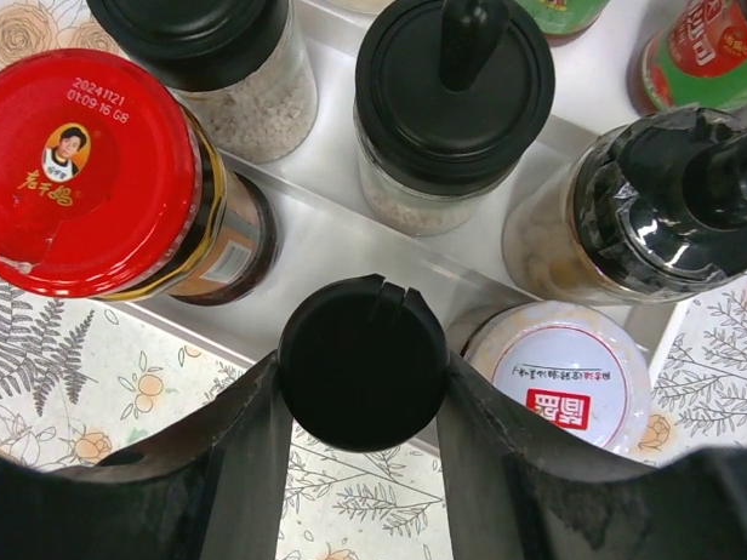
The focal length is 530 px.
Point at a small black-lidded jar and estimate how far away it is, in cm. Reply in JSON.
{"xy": [454, 66], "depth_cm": 14.4}
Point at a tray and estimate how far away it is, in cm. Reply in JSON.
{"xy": [338, 245], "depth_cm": 26.8}
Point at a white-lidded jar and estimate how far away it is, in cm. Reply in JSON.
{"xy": [549, 350], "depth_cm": 16.8}
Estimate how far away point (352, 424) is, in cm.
12.2
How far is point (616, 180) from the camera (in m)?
0.16
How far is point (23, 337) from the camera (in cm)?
27.1
